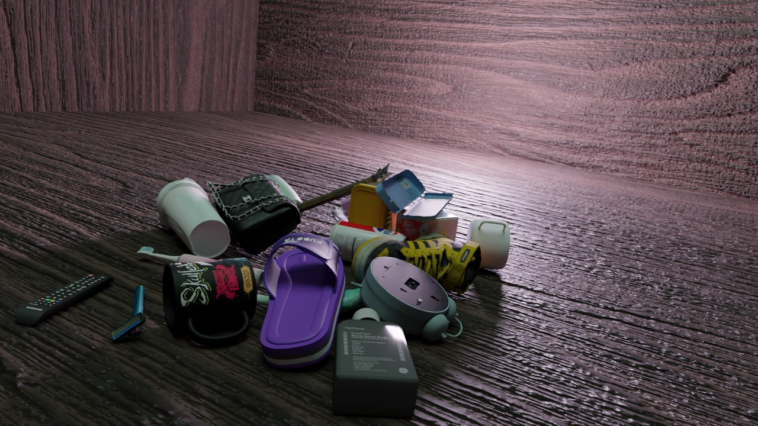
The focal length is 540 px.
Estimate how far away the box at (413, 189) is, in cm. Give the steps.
Edge pixels: (379, 183), (437, 215)
True size parallel to the image plane ≈ 12.5 cm
Size in pixels = √((437 − 379)² + (215 − 183)²) = 66 px
Depth = focal length × true size ÷ size in pixels = 540 × 12.5 ÷ 66 = 102.3 cm
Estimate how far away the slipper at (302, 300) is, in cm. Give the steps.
Edge pixels: (306, 233), (298, 367)
True size parallel to the image plane ≈ 17.6 cm
Size in pixels = √((306 − 298)² + (367 − 233)²) = 134 px
Depth = focal length × true size ÷ size in pixels = 540 × 17.6 ÷ 134 = 70.9 cm
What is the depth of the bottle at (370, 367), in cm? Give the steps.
Edge pixels: (368, 316), (368, 416)
True size parallel to the image plane ≈ 11.5 cm
Size in pixels = 416 − 316 = 100 px
Depth = focal length × true size ÷ size in pixels = 540 × 11.5 ÷ 100 = 62.1 cm
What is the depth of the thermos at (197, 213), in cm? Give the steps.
Edge pixels: (162, 188), (226, 249)
True size parallel to the image plane ≈ 16.1 cm
Size in pixels = √((226 − 162)² + (249 − 188)²) = 88 px
Depth = focal length × true size ÷ size in pixels = 540 × 16.1 ÷ 88 = 98.8 cm
